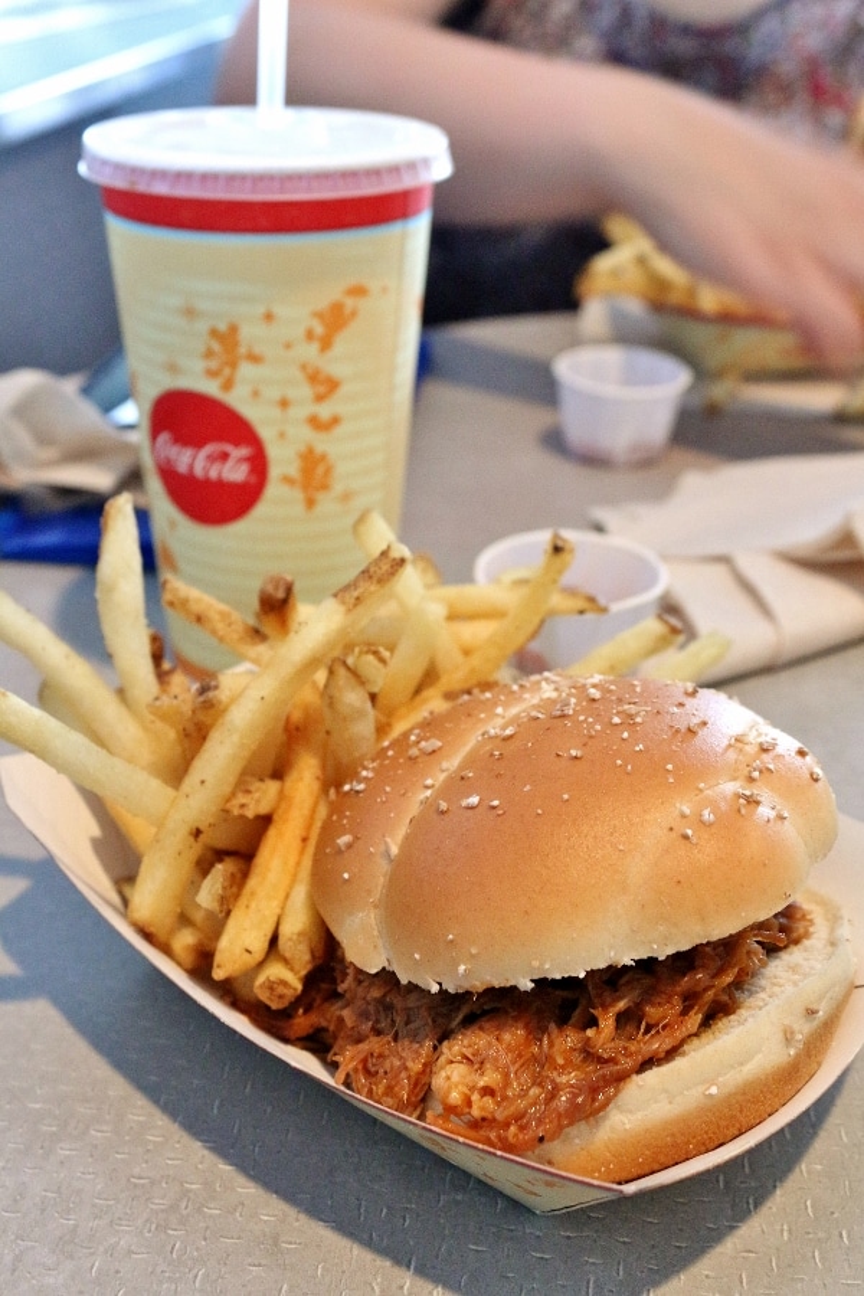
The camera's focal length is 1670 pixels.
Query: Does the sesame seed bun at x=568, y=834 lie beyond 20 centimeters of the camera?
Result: yes
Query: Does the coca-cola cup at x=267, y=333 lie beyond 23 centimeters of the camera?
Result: yes
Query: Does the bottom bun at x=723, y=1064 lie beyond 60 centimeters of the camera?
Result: no
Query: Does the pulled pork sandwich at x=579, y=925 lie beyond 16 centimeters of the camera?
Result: yes
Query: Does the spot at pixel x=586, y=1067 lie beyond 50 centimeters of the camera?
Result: no
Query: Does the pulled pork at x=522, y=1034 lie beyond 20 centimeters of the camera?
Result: yes
